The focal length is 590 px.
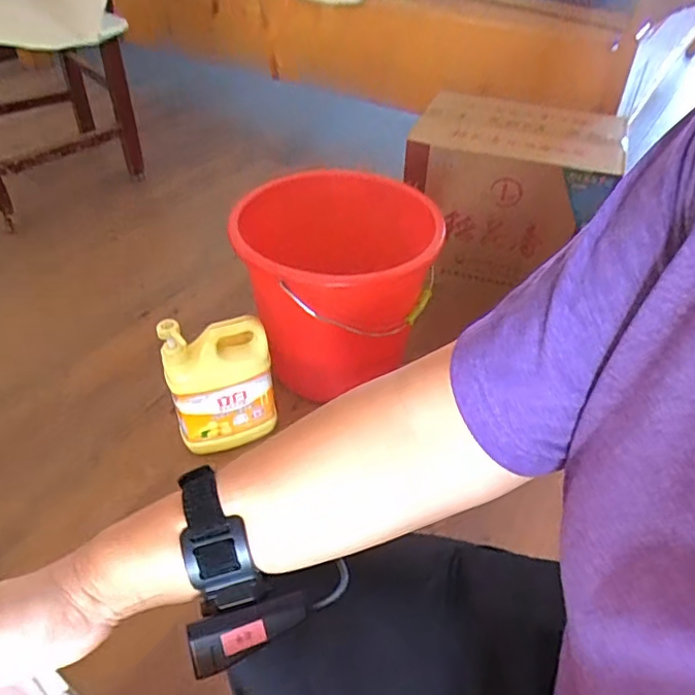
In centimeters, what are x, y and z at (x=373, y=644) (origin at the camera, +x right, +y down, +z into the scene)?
(1.9, 21.2, 41.9)

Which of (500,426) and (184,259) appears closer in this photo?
(500,426)

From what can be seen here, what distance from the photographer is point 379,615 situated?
43.2 cm

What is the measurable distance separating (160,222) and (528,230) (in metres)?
0.79

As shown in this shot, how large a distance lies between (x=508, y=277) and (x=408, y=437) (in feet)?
3.01

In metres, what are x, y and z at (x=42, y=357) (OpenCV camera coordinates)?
(-0.580, 0.019, 1.118)

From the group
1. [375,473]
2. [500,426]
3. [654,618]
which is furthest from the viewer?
[375,473]

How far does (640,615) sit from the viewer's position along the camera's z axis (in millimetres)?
208

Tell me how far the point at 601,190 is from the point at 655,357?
0.89 m

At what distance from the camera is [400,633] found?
1.387 feet

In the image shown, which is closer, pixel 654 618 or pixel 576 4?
pixel 654 618

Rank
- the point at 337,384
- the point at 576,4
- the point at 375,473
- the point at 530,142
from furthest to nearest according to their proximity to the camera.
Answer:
the point at 576,4
the point at 530,142
the point at 337,384
the point at 375,473

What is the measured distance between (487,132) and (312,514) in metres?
0.96

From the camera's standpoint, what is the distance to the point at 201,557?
32.2cm

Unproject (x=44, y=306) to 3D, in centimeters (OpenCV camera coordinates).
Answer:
(-61.1, -8.2, 118.5)

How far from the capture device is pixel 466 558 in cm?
46.3

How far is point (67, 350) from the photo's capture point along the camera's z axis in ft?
3.67

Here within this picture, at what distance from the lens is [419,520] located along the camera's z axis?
34.0 cm

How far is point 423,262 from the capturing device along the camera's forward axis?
829 mm

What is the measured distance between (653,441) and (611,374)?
0.121 feet

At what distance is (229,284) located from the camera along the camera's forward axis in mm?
1204

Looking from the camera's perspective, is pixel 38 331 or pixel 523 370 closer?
pixel 523 370

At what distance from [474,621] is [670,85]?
2.64m
